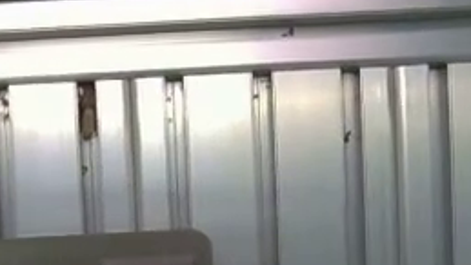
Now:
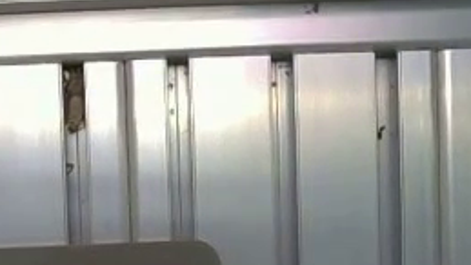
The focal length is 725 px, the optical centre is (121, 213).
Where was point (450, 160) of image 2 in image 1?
[405, 162]
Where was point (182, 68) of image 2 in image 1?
[178, 84]
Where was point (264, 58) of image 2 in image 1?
[247, 75]
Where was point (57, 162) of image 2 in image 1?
[74, 165]
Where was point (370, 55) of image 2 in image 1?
[336, 71]
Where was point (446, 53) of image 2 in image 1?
[401, 69]
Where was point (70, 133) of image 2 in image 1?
[84, 140]
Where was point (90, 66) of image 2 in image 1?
[100, 83]
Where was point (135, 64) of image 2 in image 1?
[138, 81]
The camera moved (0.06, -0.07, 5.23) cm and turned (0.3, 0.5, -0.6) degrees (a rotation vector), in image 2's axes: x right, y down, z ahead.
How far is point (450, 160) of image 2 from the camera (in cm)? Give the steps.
Same point in image 1: (405, 162)
Lens distortion: small
Corrected for the turn = (405, 162) rotated by (-0.3, -0.5, 0.6) degrees = (398, 169)
Disparity in x = 398 - 450 = -52 px
Pixels from centre = 398 - 121 = 277 px
Depth = (focal length * move right - pixels from centre * move ahead) / disparity = (725 * 0.06 - 277 * 5.23) / (-52) = (43.5 - 1448.71) / (-52) = -1405.21 / (-52) = 27.0 cm
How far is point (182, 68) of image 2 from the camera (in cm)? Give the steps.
Same point in image 1: (178, 84)
Lens distortion: small
Corrected for the turn = (178, 84) rotated by (-0.3, -0.5, 0.6) degrees = (173, 89)
Disparity in y = 89 - 68 = 21 px
Pixels from centre = 89 - 213 = -124 px
Depth = (focal length * move down - pixels from centre * move ahead) / disparity = (725 * (-0.07) - (-124) * 5.23) / 21 = (-50.75 - (-648.52)) / 21 = 597.77 / 21 = 28.5 cm
